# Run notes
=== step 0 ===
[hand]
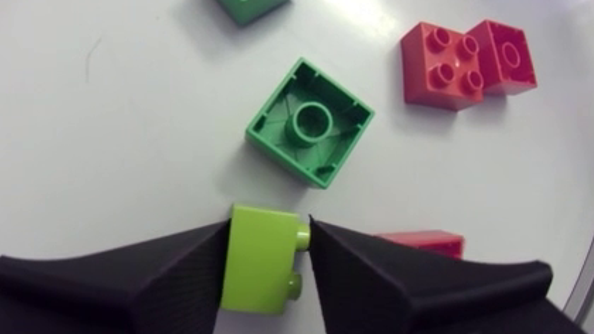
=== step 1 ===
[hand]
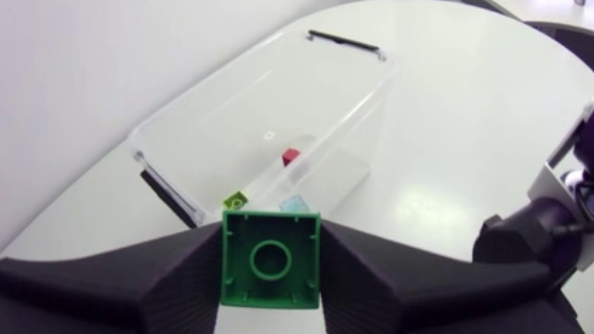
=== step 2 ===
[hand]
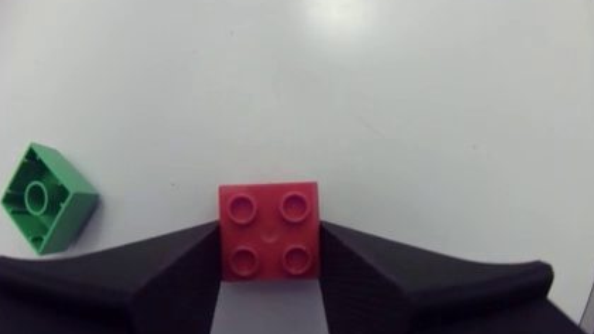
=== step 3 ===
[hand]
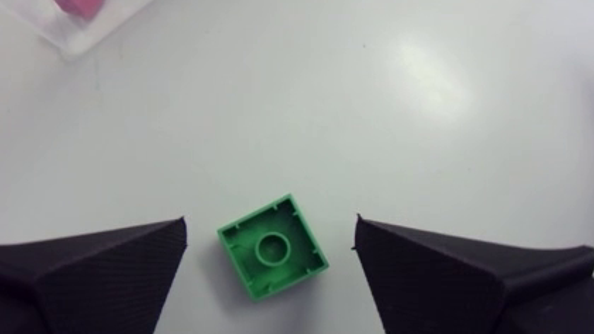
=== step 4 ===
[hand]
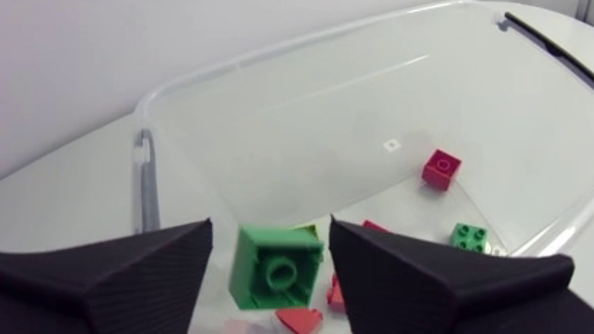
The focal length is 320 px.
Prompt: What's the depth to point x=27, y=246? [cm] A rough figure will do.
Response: Approximately 32 centimeters

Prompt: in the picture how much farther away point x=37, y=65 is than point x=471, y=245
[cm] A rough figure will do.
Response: Approximately 10 centimeters

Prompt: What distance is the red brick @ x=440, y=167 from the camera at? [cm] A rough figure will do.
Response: Approximately 30 centimeters

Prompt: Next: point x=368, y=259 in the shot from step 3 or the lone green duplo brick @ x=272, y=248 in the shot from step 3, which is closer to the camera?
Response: Point x=368, y=259 in the shot from step 3

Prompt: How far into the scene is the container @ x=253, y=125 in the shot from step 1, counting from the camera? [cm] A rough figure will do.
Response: Approximately 44 centimeters

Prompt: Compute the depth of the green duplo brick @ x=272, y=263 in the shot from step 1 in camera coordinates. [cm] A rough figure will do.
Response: Approximately 10 centimeters

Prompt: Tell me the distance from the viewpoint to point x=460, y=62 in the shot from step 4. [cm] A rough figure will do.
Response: Approximately 25 centimeters

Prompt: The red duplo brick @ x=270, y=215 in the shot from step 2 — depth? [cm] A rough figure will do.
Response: Approximately 9 centimeters

